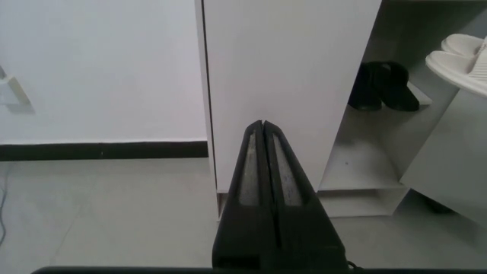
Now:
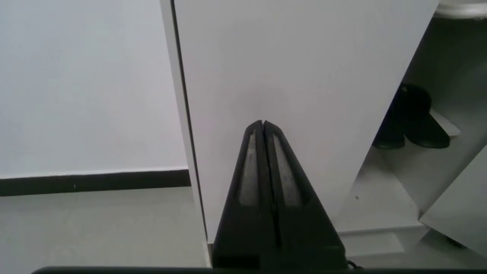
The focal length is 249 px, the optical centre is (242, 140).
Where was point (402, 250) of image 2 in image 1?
[386, 211]
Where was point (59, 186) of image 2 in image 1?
[90, 152]
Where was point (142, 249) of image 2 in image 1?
[161, 204]
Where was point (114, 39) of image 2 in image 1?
[146, 22]
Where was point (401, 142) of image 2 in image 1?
[378, 105]
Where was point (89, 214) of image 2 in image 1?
[115, 176]
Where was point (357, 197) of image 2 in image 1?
[347, 162]
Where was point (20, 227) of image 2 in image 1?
[58, 185]
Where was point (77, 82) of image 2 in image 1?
[113, 58]
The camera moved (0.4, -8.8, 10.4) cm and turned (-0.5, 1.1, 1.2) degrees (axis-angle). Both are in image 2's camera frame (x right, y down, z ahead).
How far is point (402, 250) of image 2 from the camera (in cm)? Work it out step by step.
Match in image 1: (386, 211)
Lens distortion: small
With the camera's turn undone = (386, 211) rotated by (0.5, -1.1, -1.2) degrees = (381, 205)
Shift in y = 205 - 250 = -45 px
Pixels from centre = 205 - 140 = 65 px
Depth = (focal length × move down - pixels from centre × move ahead) / shift = (249 × (-8.8) - 65 × 10.4) / (-45) = (-2191.2 - 676) / (-45) = -2867.2 / (-45) = 63.7 cm
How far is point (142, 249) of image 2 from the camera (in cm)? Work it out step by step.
Match in image 1: (161, 204)
Lens distortion: small
With the camera's turn undone = (161, 204) rotated by (0.5, -1.1, -1.2) degrees = (157, 204)
Shift in y = 204 - 249 = -45 px
Pixels from centre = 204 - 140 = 64 px
Depth = (focal length × move down - pixels from centre × move ahead) / shift = (249 × (-8.8) - 64 × 10.4) / (-45) = (-2191.2 - 665.6) / (-45) = -2856.8 / (-45) = 63.5 cm
